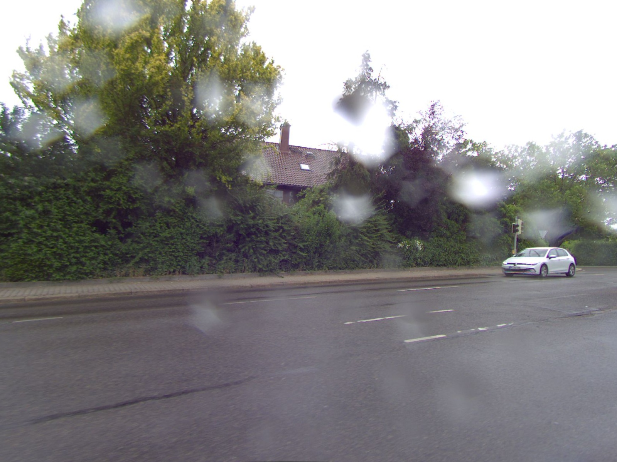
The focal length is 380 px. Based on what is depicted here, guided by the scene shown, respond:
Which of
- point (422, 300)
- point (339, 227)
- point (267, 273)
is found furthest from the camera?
point (339, 227)

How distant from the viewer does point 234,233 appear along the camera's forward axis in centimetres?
1547

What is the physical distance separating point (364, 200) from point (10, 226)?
14.6 metres

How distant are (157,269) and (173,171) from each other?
345cm

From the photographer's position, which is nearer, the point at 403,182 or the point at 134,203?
the point at 134,203

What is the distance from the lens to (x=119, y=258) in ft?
41.7

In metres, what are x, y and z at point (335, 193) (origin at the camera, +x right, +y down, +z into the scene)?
(1.35, -1.80, 19.15)

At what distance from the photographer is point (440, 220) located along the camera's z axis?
21.3m

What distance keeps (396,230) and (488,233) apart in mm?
6519

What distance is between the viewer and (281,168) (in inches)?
1109

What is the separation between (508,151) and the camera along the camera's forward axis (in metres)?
50.8

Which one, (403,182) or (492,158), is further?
(492,158)

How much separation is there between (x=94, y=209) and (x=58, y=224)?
3.85 ft

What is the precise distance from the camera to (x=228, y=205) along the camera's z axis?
49.4ft

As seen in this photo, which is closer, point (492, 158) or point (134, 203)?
point (134, 203)

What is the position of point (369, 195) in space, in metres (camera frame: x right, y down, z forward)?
(3.41, -1.95, 21.49)

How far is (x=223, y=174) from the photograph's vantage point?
14226 mm

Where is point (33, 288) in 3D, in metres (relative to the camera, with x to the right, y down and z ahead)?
(-7.97, 1.59, 10.61)

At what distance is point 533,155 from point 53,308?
153ft

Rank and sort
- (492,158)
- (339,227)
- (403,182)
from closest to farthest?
(339,227), (403,182), (492,158)

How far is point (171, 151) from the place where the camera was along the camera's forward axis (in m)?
13.5

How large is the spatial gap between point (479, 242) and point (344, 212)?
9.48m

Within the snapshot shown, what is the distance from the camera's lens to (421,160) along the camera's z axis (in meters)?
21.7
